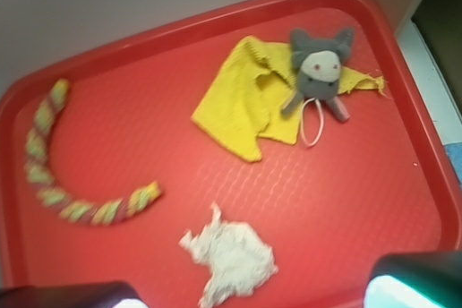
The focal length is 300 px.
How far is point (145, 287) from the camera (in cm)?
25.3
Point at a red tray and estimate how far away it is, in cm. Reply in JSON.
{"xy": [350, 200], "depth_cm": 26.0}
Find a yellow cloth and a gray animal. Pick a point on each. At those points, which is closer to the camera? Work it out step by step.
Yellow cloth: pixel (238, 109), depth ~ 26.7 cm
Gray animal: pixel (318, 58), depth ~ 23.8 cm
Comparison: 23.8 < 26.7
Closer to the camera: gray animal
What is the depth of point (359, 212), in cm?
25.8
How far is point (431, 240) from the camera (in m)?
0.253
